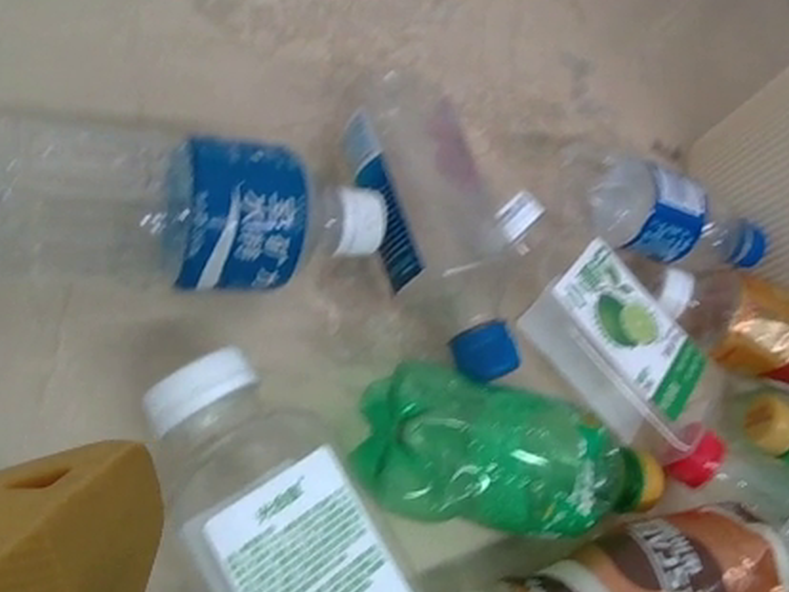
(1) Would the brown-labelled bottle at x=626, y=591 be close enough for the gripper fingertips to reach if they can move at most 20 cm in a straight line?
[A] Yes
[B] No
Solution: B
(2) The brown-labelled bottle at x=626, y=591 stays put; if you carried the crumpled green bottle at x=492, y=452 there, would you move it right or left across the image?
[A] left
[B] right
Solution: B
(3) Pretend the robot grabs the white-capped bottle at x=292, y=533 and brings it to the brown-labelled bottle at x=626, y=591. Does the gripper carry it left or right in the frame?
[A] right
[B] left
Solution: A
